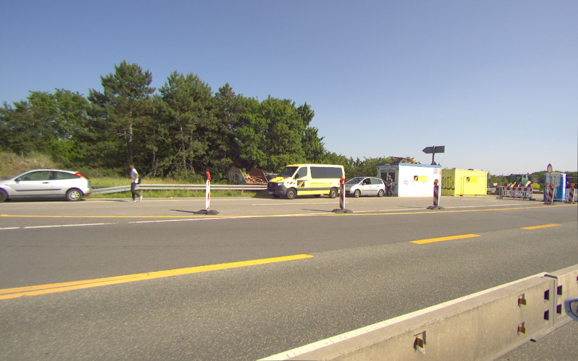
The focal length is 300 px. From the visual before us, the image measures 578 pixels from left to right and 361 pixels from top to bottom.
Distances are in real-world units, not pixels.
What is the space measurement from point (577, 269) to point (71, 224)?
32.6 feet

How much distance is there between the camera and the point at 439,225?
997 centimetres

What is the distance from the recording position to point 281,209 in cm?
1210

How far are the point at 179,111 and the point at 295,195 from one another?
1402cm

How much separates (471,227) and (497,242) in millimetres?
2462

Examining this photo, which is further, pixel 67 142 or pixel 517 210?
pixel 67 142

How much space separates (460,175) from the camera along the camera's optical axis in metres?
30.0

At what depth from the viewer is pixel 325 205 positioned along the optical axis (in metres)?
13.7

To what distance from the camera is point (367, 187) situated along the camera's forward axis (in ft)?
76.4

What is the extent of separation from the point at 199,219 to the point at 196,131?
25.3 metres

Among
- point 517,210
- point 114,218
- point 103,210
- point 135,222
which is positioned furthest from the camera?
point 517,210

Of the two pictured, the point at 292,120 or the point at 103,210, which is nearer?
the point at 103,210

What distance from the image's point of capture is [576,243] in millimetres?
7738

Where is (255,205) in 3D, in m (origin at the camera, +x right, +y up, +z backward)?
(-1.58, -0.97, -13.20)

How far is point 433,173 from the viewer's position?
2785cm

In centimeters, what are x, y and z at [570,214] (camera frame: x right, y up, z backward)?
(1366, -151, -1452)

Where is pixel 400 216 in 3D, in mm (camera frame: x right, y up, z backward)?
(4311, -1266, -11641)

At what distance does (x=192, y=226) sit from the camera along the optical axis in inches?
318

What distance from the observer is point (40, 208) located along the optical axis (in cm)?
1012

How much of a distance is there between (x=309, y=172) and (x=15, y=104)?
3839cm

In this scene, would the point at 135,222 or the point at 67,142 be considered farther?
the point at 67,142

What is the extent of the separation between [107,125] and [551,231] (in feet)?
111

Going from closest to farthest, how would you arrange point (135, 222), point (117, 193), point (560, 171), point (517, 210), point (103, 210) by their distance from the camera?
point (135, 222) → point (103, 210) → point (517, 210) → point (117, 193) → point (560, 171)
